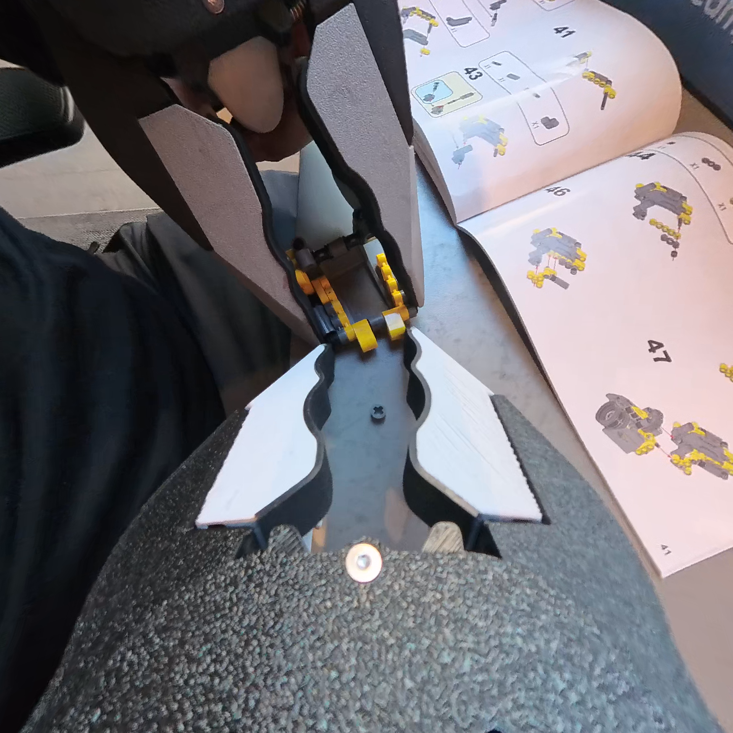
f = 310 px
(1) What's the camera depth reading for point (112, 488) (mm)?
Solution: Point (112, 488) sits about 154 mm away.
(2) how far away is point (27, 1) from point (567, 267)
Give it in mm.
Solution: The distance is about 199 mm.
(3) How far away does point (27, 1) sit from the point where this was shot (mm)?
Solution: Close to 79 mm.
